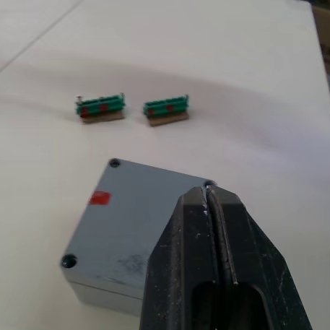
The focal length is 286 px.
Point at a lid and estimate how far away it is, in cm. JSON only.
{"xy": [136, 230], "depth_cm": 15.2}
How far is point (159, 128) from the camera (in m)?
0.28
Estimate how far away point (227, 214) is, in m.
0.07
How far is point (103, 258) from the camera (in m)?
0.14
